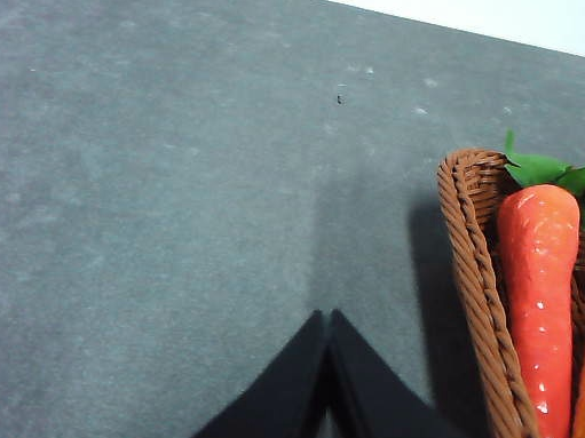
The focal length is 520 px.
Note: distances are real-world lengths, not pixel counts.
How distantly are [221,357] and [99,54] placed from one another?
322mm

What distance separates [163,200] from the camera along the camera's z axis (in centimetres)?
32.6

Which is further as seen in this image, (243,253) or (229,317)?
(243,253)

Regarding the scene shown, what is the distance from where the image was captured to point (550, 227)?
0.829 feet

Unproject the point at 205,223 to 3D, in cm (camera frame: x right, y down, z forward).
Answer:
(-5.2, 0.3, 31.6)

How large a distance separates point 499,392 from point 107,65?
39.7cm

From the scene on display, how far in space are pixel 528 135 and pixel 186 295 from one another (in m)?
0.37

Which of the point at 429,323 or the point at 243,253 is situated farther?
the point at 243,253

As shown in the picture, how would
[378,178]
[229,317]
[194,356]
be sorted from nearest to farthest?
[194,356] < [229,317] < [378,178]

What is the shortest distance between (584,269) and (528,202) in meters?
0.08

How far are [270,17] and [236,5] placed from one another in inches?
1.83

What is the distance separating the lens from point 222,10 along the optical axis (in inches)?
23.44

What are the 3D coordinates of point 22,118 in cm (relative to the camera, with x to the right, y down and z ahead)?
(-18.2, -6.9, 36.7)

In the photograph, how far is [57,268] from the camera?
27.4 cm

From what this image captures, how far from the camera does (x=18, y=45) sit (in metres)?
0.45

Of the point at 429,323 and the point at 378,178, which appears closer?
the point at 429,323

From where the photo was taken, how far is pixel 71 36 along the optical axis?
1.564ft

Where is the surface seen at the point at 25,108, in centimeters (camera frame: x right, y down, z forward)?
(-18.5, -7.8, 37.7)

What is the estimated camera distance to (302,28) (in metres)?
0.60

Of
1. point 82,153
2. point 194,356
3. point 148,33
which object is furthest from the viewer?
point 148,33

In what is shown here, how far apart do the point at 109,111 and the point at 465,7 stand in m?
0.51

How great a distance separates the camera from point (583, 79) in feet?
2.06

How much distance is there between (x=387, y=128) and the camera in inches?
17.48
